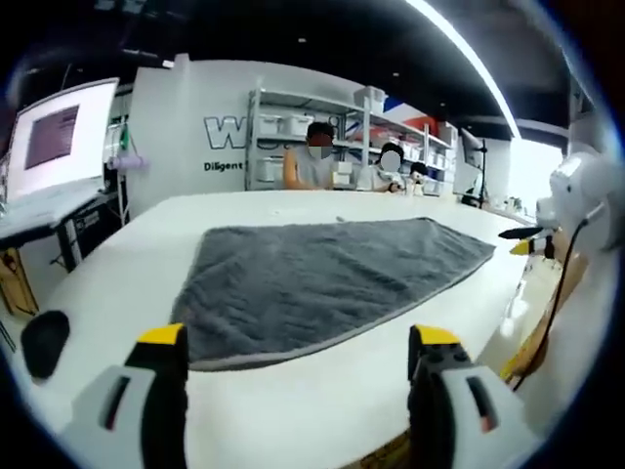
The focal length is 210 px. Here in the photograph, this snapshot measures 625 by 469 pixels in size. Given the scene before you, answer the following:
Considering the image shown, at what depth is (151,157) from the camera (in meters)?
1.942

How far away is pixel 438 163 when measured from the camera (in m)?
3.817

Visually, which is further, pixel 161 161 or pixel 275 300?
pixel 161 161

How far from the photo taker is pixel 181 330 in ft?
0.292

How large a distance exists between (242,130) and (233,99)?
1.613 ft

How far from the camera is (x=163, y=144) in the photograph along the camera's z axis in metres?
1.969

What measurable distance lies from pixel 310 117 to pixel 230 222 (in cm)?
216.2

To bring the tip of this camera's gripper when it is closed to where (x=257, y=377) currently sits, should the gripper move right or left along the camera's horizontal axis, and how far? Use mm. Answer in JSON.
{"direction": "left", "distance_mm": 34}

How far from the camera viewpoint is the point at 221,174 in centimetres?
242.0

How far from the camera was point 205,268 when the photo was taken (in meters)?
0.252

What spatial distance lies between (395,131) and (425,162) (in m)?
0.900

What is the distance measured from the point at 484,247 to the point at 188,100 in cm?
311.9

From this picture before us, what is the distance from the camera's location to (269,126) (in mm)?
2210

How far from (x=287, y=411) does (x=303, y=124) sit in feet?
8.241

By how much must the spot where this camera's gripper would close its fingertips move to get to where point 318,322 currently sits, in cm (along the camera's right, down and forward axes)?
(1.3, 3.1, 5.7)

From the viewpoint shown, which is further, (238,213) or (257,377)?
(238,213)

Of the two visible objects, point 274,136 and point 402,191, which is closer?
point 402,191

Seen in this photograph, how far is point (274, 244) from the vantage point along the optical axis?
337 mm

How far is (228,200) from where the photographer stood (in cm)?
86.5

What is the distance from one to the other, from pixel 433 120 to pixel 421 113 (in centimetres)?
50.8

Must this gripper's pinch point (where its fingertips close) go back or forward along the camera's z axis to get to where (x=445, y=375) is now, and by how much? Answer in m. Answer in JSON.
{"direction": "back", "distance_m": 0.074}

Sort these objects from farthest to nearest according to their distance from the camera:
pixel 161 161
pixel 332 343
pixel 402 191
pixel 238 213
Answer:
1. pixel 161 161
2. pixel 402 191
3. pixel 238 213
4. pixel 332 343

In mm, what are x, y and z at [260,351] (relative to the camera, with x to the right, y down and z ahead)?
(-37, 91, 142)

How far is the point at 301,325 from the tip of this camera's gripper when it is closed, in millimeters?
61

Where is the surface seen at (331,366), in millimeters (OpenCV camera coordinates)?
(18, 101, 135)

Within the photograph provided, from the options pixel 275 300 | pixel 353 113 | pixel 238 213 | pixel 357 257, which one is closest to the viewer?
pixel 275 300

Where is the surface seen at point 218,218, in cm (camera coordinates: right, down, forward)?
(-26.2, -5.1, 56.6)
